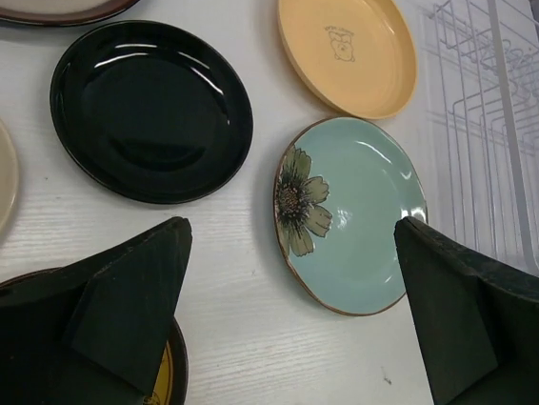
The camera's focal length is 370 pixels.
Name the object, the black plate @ (x=150, y=110) or the dish rack @ (x=498, y=48), that is closer to the gripper's fingertips. black plate
Please identify whether the peach-orange plate @ (x=344, y=29) or the teal plate @ (x=348, y=183) is farther from the gripper's fingertips. peach-orange plate
